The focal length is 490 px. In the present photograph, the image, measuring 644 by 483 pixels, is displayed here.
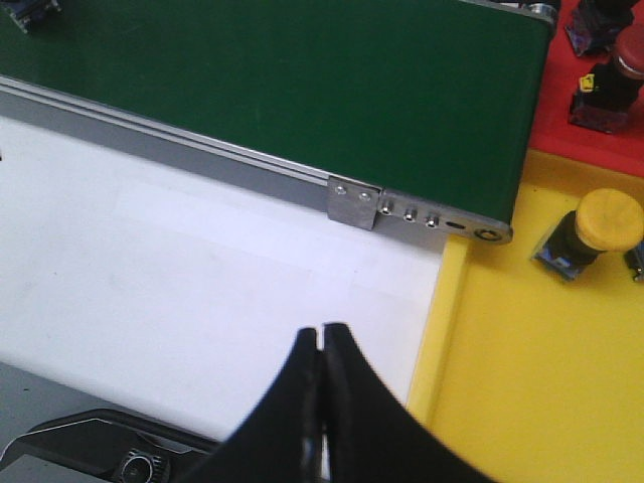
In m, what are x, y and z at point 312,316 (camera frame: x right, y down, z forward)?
(-0.004, 0.060, 0.343)

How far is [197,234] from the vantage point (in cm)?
36.4

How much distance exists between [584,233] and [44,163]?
14.91 inches

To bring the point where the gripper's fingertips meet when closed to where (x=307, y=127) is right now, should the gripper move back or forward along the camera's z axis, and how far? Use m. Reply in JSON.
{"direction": "forward", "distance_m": 0.196}

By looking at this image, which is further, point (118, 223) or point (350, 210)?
point (118, 223)

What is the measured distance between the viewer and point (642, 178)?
1.119 feet

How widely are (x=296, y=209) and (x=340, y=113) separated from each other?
3.40 inches

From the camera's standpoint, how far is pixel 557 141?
1.150ft

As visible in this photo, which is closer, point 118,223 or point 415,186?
point 415,186

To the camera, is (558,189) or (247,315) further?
(558,189)

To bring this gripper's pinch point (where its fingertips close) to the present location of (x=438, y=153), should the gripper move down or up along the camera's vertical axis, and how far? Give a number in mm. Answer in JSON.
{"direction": "up", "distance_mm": 79}

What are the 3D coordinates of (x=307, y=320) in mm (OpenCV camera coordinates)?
(-8, 63, 342)

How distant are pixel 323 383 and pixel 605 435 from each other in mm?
302

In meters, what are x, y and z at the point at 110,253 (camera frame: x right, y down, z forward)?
(-0.151, 0.017, 0.360)

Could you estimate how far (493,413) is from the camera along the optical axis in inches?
12.50

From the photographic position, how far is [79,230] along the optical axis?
0.366 metres

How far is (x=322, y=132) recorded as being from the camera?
1.019ft

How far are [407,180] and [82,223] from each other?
239mm

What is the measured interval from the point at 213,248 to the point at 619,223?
0.258 m

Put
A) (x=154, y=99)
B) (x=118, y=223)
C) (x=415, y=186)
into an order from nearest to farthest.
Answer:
1. (x=415, y=186)
2. (x=154, y=99)
3. (x=118, y=223)

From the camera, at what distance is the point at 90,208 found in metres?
0.372

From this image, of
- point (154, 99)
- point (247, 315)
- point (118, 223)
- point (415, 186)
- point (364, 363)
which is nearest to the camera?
point (364, 363)

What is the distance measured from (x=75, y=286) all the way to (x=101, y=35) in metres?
0.173

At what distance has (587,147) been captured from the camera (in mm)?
348

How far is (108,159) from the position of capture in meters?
0.385

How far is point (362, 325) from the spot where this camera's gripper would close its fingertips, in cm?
22.8

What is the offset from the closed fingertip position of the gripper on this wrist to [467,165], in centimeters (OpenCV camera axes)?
(8.7, -7.1, 18.5)
